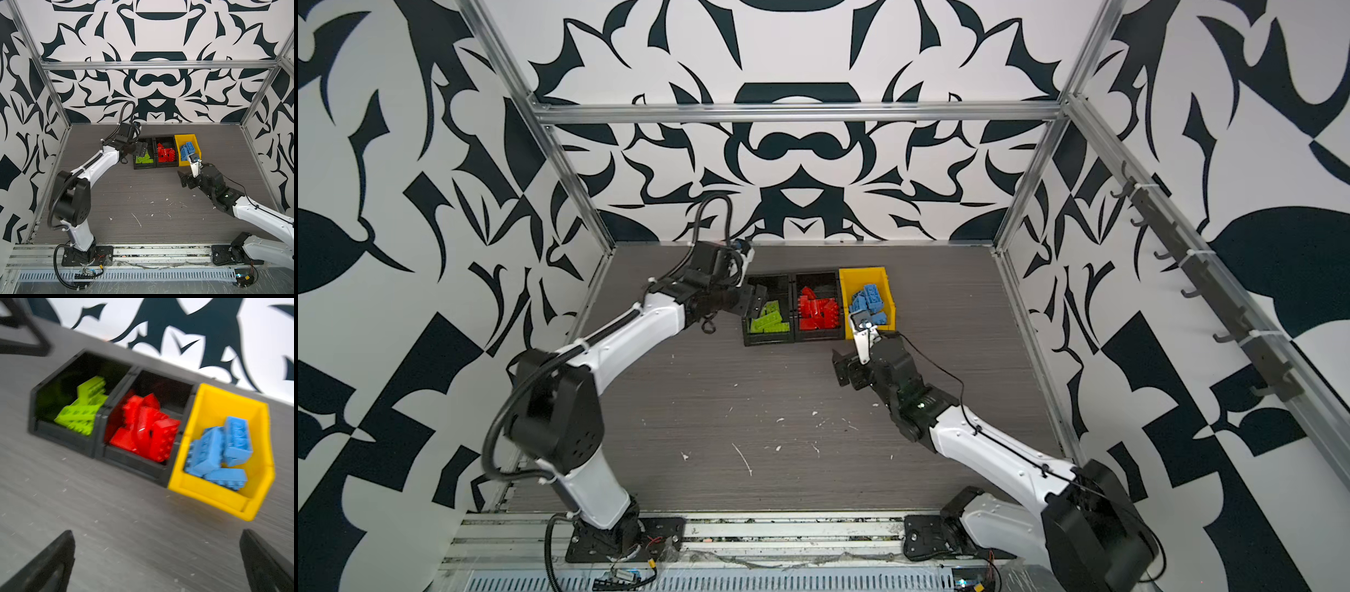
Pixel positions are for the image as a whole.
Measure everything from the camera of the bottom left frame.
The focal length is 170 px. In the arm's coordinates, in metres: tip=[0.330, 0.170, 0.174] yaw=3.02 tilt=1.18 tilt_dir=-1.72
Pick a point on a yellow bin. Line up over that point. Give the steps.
Yellow bin: pixel (259, 433)
Going straight down, the gripper lands at: (156, 573)
Offset right in the picture ≈ 0.148 m
Offset up in the picture ≈ 0.152 m
Picture right, in the arm's axes = (cos(yaw), sin(yaw)) = (cos(3.02), sin(3.02)) = (-0.993, 0.121)
Picture up, in the arm's axes = (-sin(yaw), cos(yaw)) = (-0.121, -0.993)
Move = offset right × picture right + offset up × picture up = 0.148 × (-0.993, 0.121) + 0.152 × (-0.121, -0.993) = (-0.165, -0.133) m
Goal = tip + move = (0.330, 0.170) + (-0.165, -0.133) = (0.165, 0.037) m
Length of the move = √((-0.165)² + (-0.133)²) = 0.212 m
Lined up before moving (within 0.02 m)? 0.212 ≥ 0.02, so no
